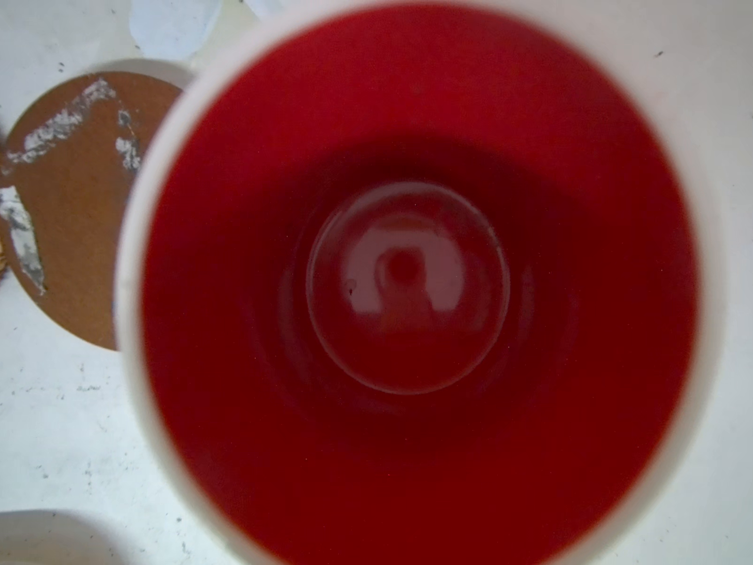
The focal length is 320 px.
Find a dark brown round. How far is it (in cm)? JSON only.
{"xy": [77, 142], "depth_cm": 13.0}
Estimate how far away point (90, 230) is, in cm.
13.3
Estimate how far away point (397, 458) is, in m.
0.09
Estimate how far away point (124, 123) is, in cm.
13.0
